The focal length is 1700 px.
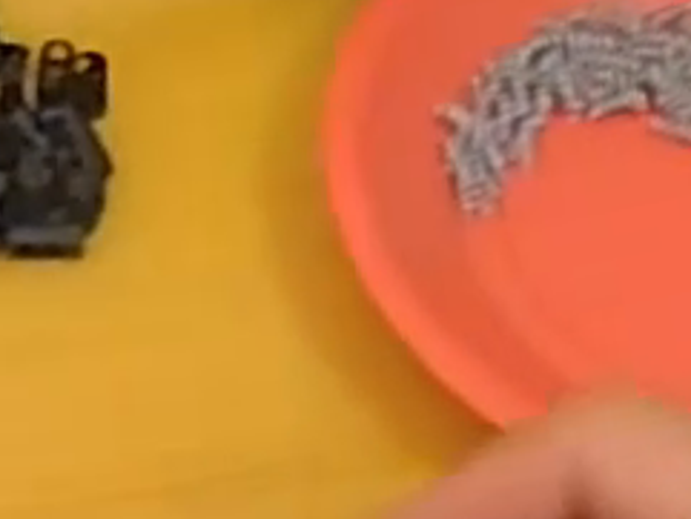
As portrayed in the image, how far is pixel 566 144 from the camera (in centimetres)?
43.9

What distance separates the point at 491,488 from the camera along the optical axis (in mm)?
282

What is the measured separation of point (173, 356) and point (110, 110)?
75mm

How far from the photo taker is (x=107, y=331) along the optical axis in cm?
39.8

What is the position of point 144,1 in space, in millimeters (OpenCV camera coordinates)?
(-54, -70, 454)

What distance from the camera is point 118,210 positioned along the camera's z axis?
1.368 ft

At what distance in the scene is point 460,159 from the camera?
430 millimetres

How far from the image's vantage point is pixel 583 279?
1.369ft

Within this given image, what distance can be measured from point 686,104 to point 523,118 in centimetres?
4.2

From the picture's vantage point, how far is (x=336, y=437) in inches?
15.00

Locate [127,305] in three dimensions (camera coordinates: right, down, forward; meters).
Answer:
(-0.052, 0.011, 0.402)

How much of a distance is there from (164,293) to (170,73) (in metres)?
0.068

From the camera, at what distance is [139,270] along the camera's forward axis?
40.7 centimetres

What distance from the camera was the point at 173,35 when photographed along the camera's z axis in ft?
1.469

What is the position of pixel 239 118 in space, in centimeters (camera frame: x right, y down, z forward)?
(-2.7, -3.6, 43.4)
